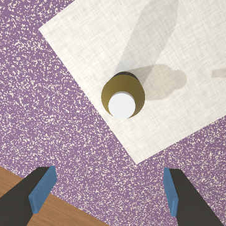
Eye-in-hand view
- tool tip to the bottle at x=122, y=99 along axis: 11.3 cm
